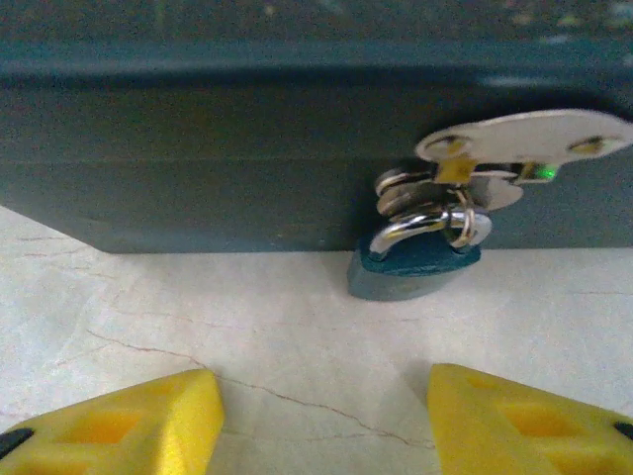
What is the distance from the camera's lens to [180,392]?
76mm

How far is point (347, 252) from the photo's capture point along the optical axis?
0.103 metres

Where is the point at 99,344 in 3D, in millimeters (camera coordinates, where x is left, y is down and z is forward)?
(53, 26, 96)

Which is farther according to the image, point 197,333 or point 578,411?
point 197,333

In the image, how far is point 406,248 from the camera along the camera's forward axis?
74mm

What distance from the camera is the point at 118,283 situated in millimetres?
100

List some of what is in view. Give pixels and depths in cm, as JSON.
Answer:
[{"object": "padlock", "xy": [413, 265], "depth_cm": 7.4}, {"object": "flat silver hasp plate", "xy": [524, 139], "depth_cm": 4.2}, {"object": "curved silver shackle", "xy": [404, 234], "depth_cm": 6.5}]

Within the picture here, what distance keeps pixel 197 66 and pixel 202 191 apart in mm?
31

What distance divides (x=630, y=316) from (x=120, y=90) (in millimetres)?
124

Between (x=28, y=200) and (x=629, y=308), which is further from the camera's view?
(x=629, y=308)

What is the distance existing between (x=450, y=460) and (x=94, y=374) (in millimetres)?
84

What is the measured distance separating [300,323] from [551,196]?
62mm

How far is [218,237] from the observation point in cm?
8.9

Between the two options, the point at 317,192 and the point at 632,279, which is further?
the point at 632,279

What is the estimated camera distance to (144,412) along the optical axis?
0.069 meters

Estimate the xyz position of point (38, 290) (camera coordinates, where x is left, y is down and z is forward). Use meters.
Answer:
(0.071, 0.013, 0.100)

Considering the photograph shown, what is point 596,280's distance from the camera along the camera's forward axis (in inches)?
4.03

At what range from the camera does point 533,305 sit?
10.0 centimetres
